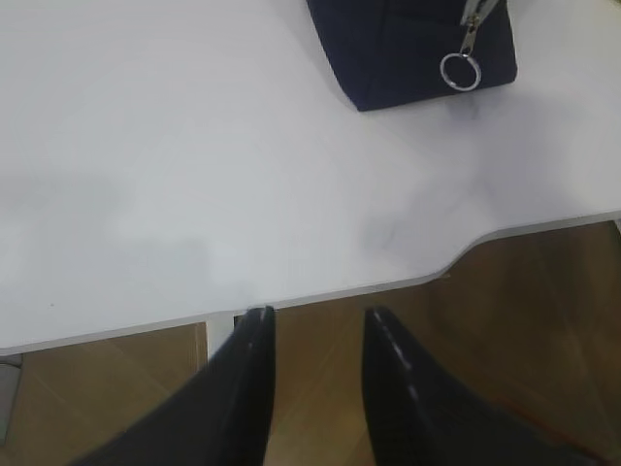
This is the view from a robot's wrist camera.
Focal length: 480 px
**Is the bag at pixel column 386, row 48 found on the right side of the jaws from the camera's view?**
Yes.

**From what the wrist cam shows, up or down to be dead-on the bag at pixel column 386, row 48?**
Up.

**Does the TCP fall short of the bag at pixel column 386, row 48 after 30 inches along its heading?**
No.

